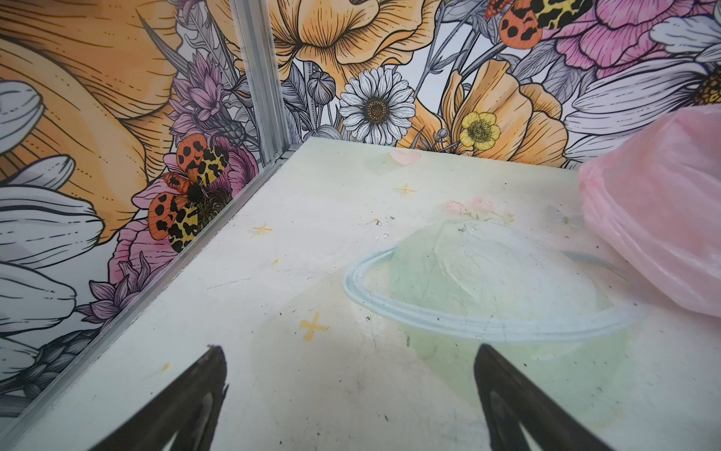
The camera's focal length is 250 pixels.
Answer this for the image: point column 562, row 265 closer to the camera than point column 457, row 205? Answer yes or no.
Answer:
Yes.
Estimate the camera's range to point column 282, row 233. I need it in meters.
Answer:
0.298 meters.
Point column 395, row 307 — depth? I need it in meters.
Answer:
0.226 meters.
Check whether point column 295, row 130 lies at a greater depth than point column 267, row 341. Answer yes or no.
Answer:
Yes.
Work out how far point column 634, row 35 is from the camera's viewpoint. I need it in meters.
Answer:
0.296 meters.
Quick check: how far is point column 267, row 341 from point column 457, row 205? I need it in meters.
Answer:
0.265 meters.
